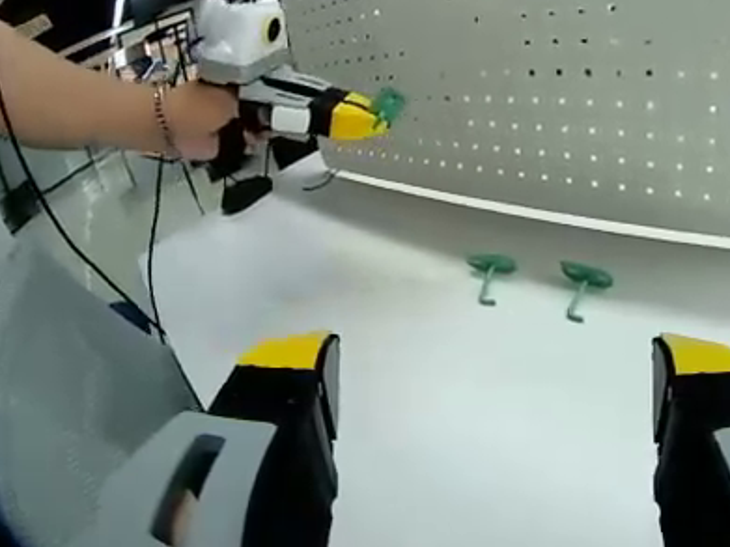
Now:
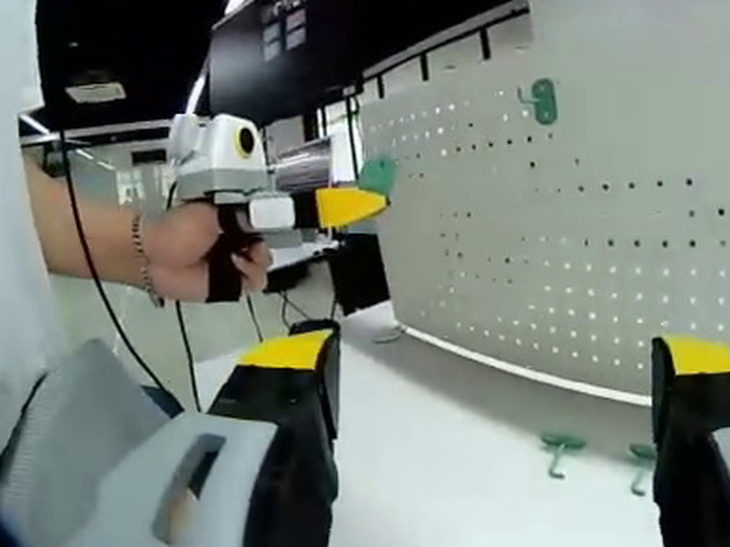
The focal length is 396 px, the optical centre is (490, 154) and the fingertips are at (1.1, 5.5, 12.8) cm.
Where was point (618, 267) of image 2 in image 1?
[541, 98]
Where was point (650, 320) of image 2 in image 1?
[578, 153]
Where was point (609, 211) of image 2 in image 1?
[528, 40]
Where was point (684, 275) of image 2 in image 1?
[610, 106]
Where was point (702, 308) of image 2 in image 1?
[631, 142]
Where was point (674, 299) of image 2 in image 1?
[602, 131]
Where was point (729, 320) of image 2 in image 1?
[659, 156]
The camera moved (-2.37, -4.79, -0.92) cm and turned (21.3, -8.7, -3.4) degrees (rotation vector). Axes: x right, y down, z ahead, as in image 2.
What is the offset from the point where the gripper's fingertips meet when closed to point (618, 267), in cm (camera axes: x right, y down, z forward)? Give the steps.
Same point in image 1: (541, 98)
Lens distortion: too large to triangulate
Estimated depth ~ 33.9 cm
Right of the camera ~ 11.8 cm
Down from the camera ~ 10.4 cm
From the fingertips = (right, down, depth) - fingertips = (11.8, 10.4, 33.9) - (1.1, 5.5, 12.8) = (10.7, 4.9, 21.1) cm
Between the fingers? no
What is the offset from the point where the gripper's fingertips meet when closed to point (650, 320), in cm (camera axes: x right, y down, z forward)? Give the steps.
Same point in image 1: (578, 153)
Lens distortion: too large to triangulate
Estimated depth ~ 32.0 cm
Right of the camera ~ 14.7 cm
Down from the camera ~ 15.2 cm
From the fingertips = (right, down, depth) - fingertips = (14.7, 15.2, 32.0) - (1.1, 5.5, 12.8) = (13.6, 9.7, 19.2) cm
Between the fingers? no
